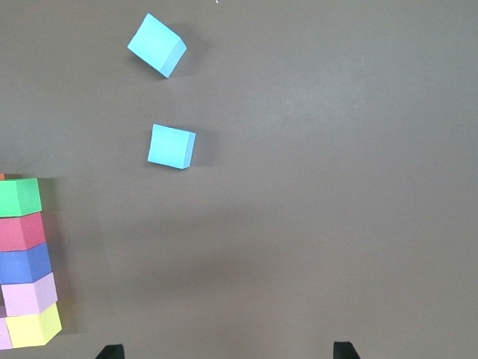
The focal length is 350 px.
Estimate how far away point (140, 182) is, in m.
0.64
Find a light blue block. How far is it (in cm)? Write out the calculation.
Pixel: (156, 45)
Edge pixels: (146, 61), (170, 29)
Size in the image = √((170 − 146)² + (61 − 29)²) = 40 px
True size ≈ 6.1 cm
Depth = focal length × true size / size in the image = 350 × 6.1 / 40 = 53.4 cm
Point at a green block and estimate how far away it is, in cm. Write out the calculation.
Pixel: (10, 198)
Edge pixels: (10, 180), (14, 216)
Size in the image = √((14 − 10)² + (216 − 180)²) = 36 px
True size ≈ 6.2 cm
Depth = focal length × true size / size in the image = 350 × 6.2 / 36 = 60.3 cm
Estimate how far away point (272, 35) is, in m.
0.59
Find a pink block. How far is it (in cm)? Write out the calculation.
Pixel: (25, 299)
Edge pixels: (27, 283), (35, 313)
Size in the image = √((35 − 27)² + (313 − 283)²) = 31 px
True size ≈ 5.7 cm
Depth = focal length × true size / size in the image = 350 × 5.7 / 31 = 64.4 cm
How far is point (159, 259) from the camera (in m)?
0.67
